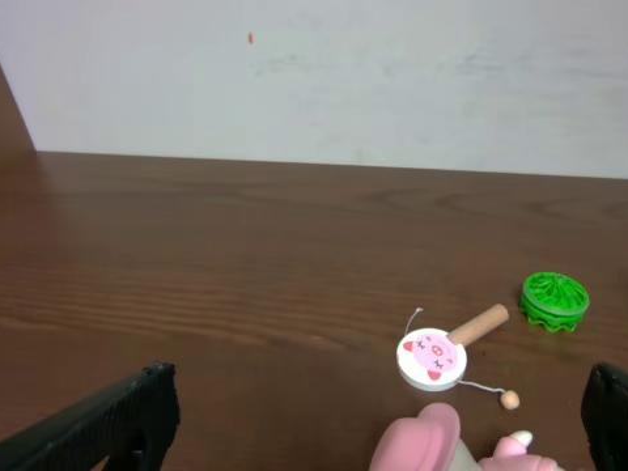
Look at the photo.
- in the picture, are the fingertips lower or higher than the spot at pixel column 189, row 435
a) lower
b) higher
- b
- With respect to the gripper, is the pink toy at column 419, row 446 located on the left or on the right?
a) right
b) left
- a
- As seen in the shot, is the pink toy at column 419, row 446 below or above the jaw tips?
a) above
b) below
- b
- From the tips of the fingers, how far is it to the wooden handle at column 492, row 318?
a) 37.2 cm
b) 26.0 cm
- b
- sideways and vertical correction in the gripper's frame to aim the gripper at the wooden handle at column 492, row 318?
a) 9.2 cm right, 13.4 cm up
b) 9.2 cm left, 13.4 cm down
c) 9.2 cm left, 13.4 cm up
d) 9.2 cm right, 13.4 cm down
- d
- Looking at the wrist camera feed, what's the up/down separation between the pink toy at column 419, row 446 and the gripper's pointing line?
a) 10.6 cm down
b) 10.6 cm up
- a
